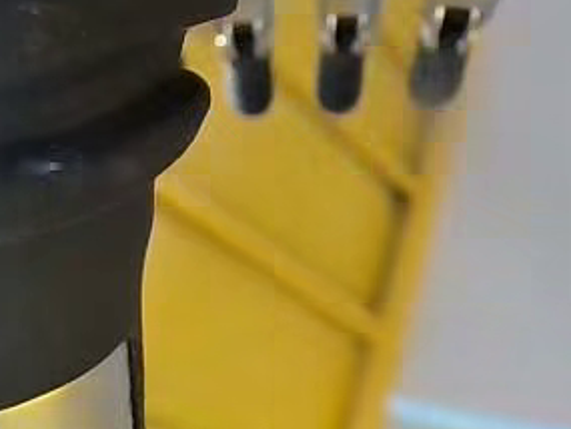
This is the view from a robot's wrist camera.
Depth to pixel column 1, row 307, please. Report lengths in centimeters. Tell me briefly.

I'd say 6.7 centimeters.

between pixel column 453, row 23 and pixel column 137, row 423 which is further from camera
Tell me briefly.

The farther one is pixel column 453, row 23.

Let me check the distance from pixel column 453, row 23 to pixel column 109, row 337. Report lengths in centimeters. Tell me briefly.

Straight line: 11.7 centimeters.

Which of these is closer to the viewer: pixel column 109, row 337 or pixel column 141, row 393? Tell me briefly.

pixel column 109, row 337

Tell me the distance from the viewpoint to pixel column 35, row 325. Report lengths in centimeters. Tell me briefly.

It's roughly 7.0 centimeters from the lens.

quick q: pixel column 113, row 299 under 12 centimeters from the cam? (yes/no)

Yes.

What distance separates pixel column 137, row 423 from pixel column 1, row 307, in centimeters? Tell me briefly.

Roughly 4.7 centimeters.

